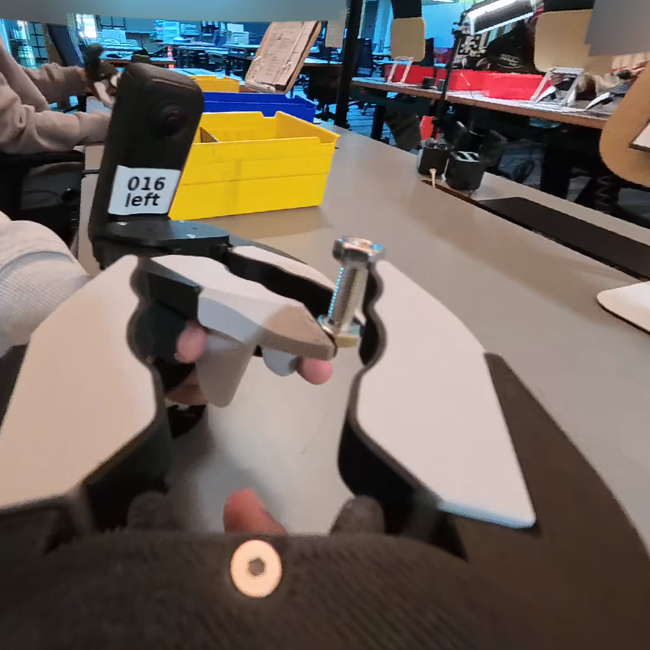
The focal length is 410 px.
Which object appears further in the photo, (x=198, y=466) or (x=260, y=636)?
(x=198, y=466)

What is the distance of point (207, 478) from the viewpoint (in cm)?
23.5

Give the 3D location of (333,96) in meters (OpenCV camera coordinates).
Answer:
(0.057, -2.448, 4.255)

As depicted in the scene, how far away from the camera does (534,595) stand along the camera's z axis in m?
0.061

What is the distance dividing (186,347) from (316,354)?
59 mm

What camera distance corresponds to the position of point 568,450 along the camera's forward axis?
81 mm

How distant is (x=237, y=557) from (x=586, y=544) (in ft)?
0.160

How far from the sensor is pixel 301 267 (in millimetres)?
208

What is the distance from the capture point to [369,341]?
107mm

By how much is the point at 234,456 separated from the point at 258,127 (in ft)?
1.973

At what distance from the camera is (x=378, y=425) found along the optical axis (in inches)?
3.11

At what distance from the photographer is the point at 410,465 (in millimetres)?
73

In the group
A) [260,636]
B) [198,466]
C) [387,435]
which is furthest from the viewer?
[198,466]

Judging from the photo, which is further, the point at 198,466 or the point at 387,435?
the point at 198,466

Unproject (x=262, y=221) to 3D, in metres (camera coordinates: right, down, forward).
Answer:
(-0.089, -0.142, 0.545)

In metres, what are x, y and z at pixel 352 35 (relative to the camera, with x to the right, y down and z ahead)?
(0.094, -1.105, 1.502)

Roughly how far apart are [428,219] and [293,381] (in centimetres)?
39.8

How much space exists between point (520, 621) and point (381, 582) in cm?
1.5

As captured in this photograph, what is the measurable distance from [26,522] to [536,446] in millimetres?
81

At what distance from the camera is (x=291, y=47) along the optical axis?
3.807ft

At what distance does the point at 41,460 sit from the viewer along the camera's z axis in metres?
0.062

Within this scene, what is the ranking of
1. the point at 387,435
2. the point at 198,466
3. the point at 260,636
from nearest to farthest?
the point at 260,636
the point at 387,435
the point at 198,466
